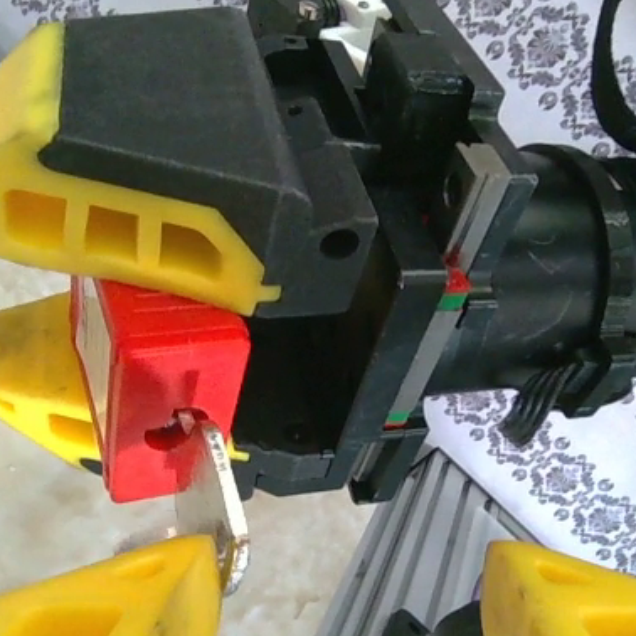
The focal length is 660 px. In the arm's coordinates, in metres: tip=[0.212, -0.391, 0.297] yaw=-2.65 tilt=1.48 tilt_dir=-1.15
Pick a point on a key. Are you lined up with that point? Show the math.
Key: pixel (221, 508)
Going straight down, the gripper lands: below the image
Offset right in the image ~ -0.019 m
Offset up in the image ~ 0.005 m
Image right, in the arm's axes = (cos(yaw), sin(yaw)) = (cos(-2.65), sin(-2.65)) = (-0.882, -0.472)
Image up, in the arm's axes = (-sin(yaw), cos(yaw)) = (0.472, -0.882)
Move = offset right * image right + offset up * image up = -0.019 * (-0.882, -0.472) + 0.005 * (0.472, -0.882) = (0.019, 0.005) m
Target = tip + move = (0.212, -0.391) + (0.019, 0.005) = (0.231, -0.386) m
Length of the move = sqrt(0.019**2 + 0.005**2) = 0.01965 m
Lined up (within 0.02 m)? 0.01965 < 0.02, so yes
